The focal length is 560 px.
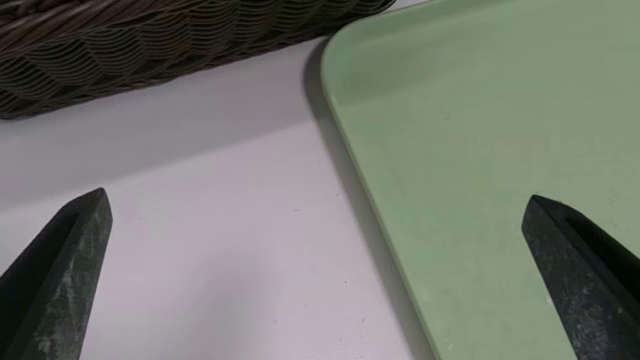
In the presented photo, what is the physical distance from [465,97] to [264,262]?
13.6 cm

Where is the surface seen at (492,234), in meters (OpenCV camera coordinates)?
(0.080, 0.026, 0.269)

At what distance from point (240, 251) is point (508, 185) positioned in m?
0.134

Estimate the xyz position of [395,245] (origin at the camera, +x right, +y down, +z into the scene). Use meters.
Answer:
(0.034, 0.030, 0.254)

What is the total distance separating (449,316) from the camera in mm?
250

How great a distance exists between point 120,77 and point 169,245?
8.8cm

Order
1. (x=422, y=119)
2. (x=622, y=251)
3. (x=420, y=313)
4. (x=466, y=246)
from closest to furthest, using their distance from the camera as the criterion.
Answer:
1. (x=622, y=251)
2. (x=420, y=313)
3. (x=466, y=246)
4. (x=422, y=119)

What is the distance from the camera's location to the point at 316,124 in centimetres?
29.1

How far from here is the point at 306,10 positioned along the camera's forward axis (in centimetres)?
27.3

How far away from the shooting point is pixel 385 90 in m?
0.298

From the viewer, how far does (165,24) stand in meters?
0.231

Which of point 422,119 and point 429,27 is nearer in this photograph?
point 422,119

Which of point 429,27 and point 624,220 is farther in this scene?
point 429,27

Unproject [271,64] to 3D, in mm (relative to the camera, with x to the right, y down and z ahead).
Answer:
(-27, -62, 305)

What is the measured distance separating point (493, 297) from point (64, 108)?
23.4 cm

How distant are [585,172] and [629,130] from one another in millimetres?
36

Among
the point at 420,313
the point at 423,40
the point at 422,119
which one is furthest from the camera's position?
the point at 423,40

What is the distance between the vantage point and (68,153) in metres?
0.275

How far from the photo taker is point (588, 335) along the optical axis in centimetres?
10.0

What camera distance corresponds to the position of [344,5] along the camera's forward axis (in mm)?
284

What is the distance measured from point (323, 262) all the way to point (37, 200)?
14.3cm

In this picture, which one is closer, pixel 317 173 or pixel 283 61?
pixel 317 173

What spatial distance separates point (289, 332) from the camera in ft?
0.801
